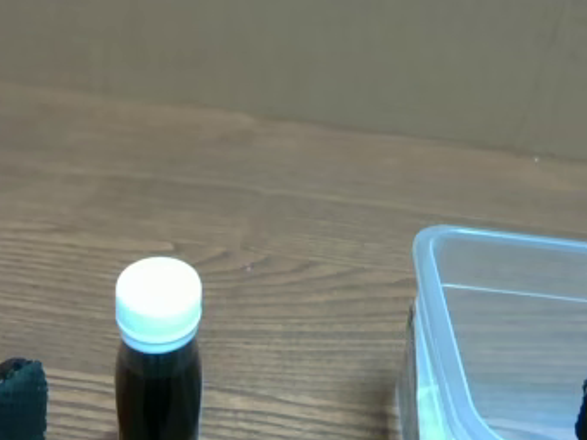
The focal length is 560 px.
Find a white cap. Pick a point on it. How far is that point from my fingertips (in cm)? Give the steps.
Where the fingertips would meet: at (306, 393), depth ≈ 9.5 cm
White cap: at (157, 280), depth ≈ 19.6 cm
Ahead = object depth - fingertip depth = 19.6 - 9.5 = 10.1 cm
Right of the fingertips ≈ -5.3 cm
Down from the fingertips ≈ -0.4 cm
Straight-line distance = sqrt(ahead^2 + right^2 + down^2) = sqrt(10.1^2 + (-5.3)^2 + (-0.4)^2) = 11.4 cm
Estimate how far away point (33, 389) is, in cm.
9.2
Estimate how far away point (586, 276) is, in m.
0.29
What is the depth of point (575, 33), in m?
0.56
